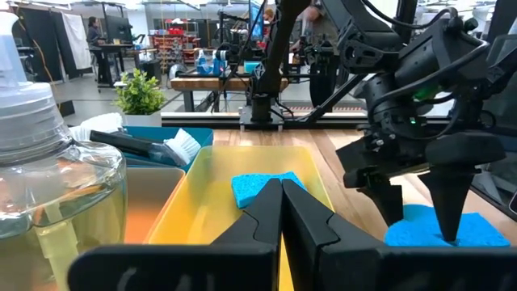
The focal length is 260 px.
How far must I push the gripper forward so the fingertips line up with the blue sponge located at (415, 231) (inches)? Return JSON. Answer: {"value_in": 6.9}
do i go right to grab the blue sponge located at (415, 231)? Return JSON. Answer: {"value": true}
